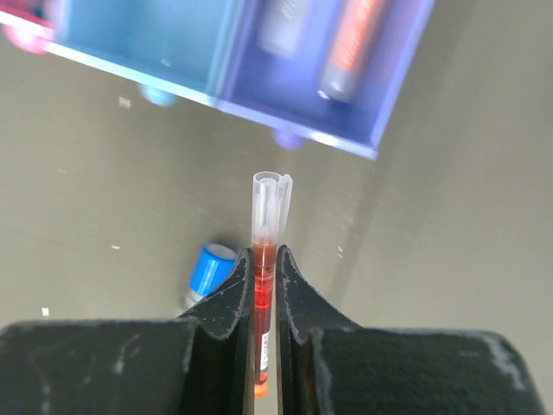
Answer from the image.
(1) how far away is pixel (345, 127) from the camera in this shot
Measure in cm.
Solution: 20.9 centimeters
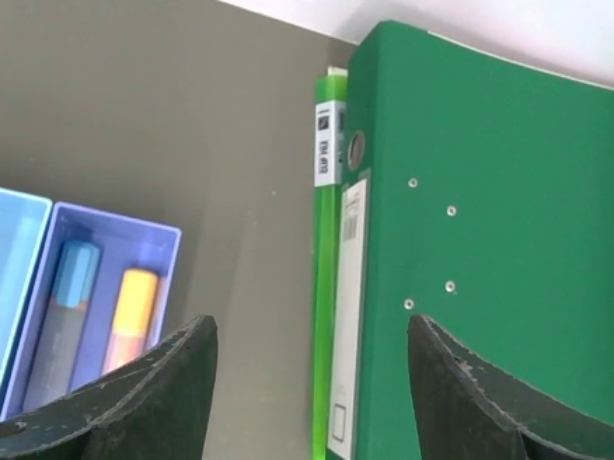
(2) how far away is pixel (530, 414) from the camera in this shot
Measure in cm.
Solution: 7.9 centimeters
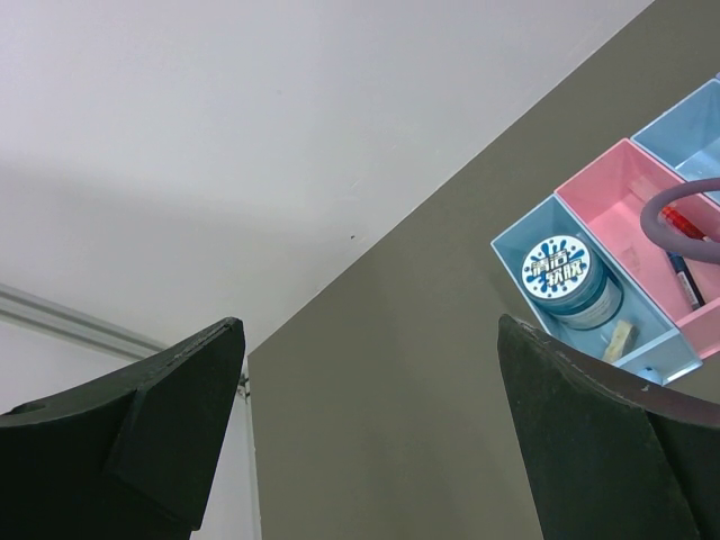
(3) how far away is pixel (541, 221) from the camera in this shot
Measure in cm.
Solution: 41.9 centimeters
